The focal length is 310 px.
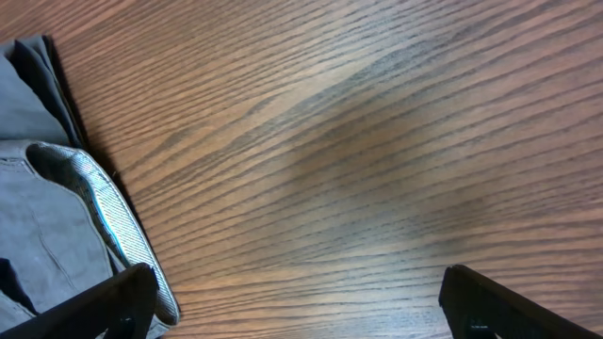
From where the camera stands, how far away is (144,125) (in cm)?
23.4

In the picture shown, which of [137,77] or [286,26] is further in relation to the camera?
[137,77]

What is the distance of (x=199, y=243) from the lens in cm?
24.5

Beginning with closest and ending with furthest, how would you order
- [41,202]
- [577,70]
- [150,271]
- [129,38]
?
1. [150,271]
2. [577,70]
3. [129,38]
4. [41,202]

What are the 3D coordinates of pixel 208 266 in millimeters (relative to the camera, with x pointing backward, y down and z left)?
(-247, 79, 73)

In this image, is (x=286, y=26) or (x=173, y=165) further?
(x=173, y=165)

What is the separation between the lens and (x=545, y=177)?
0.18 meters

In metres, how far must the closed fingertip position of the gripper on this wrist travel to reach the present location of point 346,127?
0.13

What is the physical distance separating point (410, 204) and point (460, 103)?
0.230 feet

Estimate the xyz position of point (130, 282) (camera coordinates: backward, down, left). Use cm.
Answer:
(-8.1, 3.1, 4.5)

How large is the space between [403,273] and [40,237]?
301mm

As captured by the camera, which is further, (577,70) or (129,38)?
(129,38)

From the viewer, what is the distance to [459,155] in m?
0.19

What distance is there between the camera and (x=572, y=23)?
16.2 centimetres

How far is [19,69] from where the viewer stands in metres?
0.24

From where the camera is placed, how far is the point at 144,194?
24.7 centimetres

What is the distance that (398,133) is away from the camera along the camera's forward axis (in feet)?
0.64

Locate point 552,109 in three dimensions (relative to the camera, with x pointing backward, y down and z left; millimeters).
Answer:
(-172, -33, -145)

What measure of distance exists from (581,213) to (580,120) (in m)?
0.06

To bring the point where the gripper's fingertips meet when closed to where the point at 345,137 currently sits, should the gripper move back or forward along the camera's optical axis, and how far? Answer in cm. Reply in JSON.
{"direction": "forward", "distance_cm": 10.7}

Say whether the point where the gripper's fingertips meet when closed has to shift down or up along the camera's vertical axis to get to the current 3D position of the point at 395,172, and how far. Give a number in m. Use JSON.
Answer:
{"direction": "up", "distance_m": 0.032}

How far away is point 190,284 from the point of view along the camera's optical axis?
0.26 metres

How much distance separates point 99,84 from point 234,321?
0.22m

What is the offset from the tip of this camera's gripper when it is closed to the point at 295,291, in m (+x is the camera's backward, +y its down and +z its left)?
(-0.140, 0.060, 0.002)

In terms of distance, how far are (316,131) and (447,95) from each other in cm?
8.3

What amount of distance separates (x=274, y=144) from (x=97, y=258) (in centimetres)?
18.5

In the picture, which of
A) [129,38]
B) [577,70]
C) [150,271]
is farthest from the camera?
[129,38]
